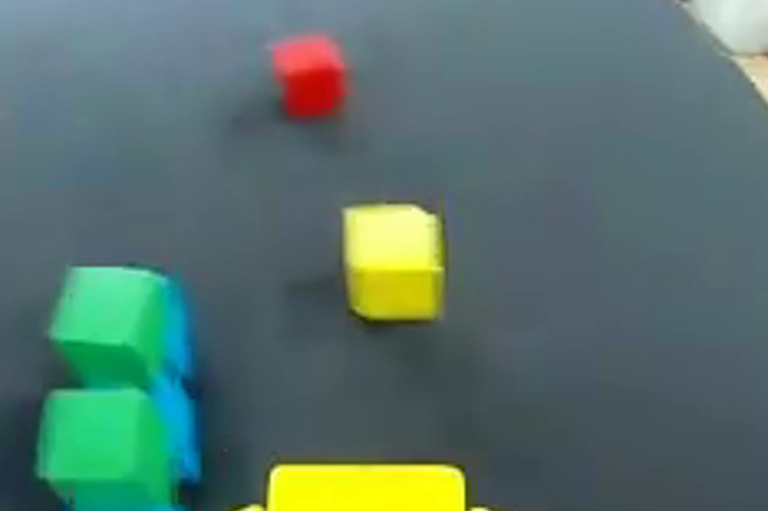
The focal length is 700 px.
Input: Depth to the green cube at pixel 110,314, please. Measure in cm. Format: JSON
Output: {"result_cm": 21.6}
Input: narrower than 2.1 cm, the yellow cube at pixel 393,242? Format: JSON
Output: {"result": false}
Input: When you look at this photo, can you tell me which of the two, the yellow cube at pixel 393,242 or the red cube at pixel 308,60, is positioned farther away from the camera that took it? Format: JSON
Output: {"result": "red cube"}
